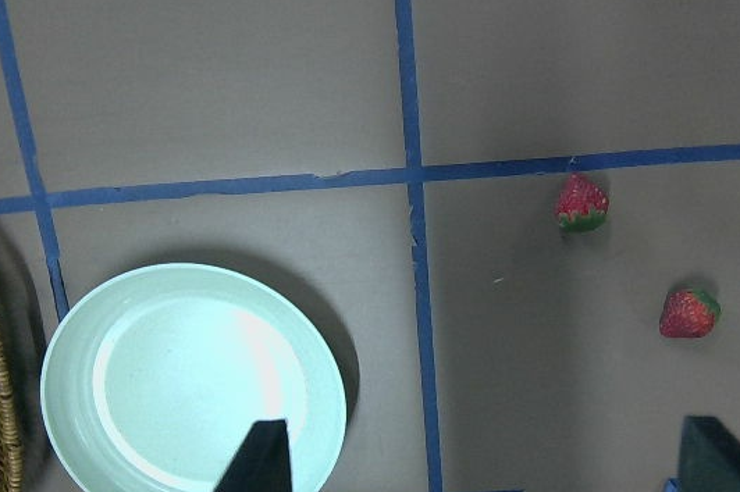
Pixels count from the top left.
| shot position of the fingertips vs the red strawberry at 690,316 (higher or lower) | Lower. |
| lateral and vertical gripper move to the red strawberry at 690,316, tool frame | 141 millimetres right and 36 millimetres down. |
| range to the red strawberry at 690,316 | 406 millimetres. |
